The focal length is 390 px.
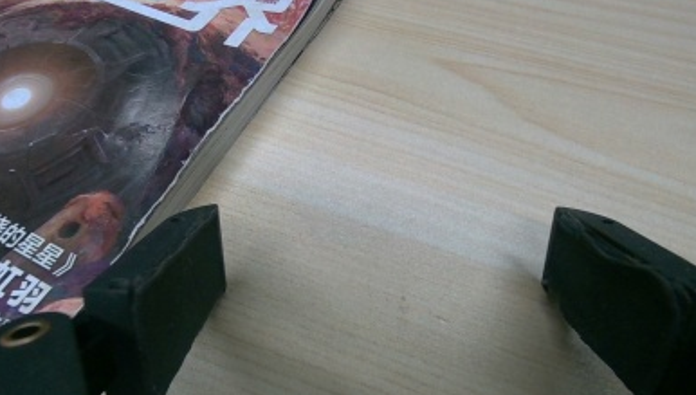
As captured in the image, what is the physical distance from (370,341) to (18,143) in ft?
0.39

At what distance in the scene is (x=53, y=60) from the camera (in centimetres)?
13.4

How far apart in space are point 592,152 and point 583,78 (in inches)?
1.29

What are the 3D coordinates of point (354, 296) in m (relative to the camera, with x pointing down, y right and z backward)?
(0.025, 0.002, -0.098)

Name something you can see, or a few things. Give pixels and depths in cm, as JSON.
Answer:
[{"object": "magazine", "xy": [101, 100], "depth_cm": 12.5}]

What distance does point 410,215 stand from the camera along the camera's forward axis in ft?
0.35

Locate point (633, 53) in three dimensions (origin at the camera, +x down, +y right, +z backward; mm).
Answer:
(-51, 102, -139)

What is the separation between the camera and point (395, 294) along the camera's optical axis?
9.8cm

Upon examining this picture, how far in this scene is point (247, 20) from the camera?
0.14m

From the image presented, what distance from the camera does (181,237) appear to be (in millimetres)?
72

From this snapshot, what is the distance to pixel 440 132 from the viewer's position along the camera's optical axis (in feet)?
0.40

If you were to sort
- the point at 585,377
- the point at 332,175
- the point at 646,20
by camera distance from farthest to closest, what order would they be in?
the point at 646,20 → the point at 332,175 → the point at 585,377

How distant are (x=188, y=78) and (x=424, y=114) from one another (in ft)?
0.26

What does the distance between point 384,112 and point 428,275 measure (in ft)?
0.18

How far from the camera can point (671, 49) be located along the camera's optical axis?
0.458 feet

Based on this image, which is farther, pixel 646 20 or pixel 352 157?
pixel 646 20

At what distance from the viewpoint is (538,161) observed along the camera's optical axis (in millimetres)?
115

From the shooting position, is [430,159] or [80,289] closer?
[80,289]
